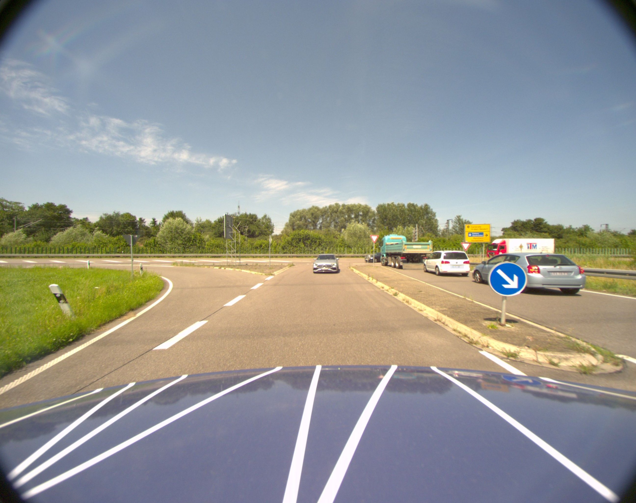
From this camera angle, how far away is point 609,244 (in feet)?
160

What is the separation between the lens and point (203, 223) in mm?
77242

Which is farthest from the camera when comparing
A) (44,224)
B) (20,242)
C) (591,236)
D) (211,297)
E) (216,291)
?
(44,224)

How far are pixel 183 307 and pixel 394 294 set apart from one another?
7093mm

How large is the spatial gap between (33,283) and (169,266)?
10683mm

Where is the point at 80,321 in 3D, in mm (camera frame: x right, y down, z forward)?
(-5563, 1567, 5200)

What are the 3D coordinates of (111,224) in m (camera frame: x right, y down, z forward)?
(-64.13, -9.13, 69.04)

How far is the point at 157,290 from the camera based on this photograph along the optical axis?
988 centimetres

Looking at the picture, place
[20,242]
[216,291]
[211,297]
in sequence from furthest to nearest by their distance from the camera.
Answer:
[20,242], [216,291], [211,297]

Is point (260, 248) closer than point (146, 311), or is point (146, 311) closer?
point (146, 311)

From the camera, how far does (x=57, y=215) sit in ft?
218

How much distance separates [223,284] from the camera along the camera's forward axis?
12.0 meters

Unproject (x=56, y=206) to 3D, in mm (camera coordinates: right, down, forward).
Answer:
(-78554, -14121, 66869)

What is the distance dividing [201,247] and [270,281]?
3573 cm

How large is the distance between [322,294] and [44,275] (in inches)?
959

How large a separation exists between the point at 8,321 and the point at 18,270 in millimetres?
24242

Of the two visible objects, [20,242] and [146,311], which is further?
[20,242]

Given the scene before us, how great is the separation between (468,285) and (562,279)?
3.59 m

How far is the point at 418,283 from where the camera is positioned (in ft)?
36.4

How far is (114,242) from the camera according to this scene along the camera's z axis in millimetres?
40993

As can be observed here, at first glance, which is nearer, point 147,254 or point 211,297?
point 211,297

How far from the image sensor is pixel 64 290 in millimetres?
11756

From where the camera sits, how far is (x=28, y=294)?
11185 mm
